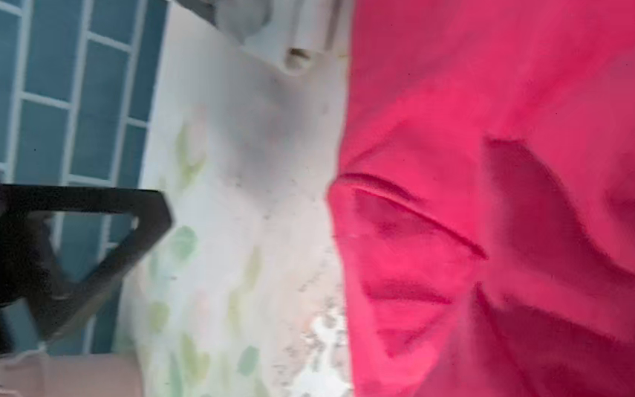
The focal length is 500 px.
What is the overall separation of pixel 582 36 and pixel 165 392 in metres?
0.395

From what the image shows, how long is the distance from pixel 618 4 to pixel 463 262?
89mm

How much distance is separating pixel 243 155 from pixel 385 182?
162 millimetres

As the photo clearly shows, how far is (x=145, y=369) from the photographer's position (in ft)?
1.533

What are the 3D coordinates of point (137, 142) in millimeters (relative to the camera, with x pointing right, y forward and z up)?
(-173, 578, 47)

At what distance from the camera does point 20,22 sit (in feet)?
1.672

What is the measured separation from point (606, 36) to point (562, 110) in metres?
0.023

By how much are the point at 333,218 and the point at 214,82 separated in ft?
0.681

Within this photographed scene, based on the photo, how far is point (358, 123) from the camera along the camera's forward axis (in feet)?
0.764

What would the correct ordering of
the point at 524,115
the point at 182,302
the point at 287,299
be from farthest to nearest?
the point at 182,302
the point at 287,299
the point at 524,115

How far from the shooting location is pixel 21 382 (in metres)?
0.423

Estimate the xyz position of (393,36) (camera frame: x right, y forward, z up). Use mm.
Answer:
(36, 229, 65)

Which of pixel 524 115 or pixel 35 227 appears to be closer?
pixel 524 115

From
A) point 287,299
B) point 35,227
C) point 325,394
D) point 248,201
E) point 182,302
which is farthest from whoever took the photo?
point 182,302

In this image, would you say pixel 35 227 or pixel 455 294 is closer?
pixel 455 294

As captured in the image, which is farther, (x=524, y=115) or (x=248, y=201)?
(x=248, y=201)

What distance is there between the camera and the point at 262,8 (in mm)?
303

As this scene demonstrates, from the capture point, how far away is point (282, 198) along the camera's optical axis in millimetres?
306

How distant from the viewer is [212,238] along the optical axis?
0.382m

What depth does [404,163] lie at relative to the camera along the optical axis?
0.664 feet

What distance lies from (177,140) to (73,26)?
0.153 metres

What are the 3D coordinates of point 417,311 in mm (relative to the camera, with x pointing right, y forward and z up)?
(39, 188, -41)

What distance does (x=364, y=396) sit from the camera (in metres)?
0.204
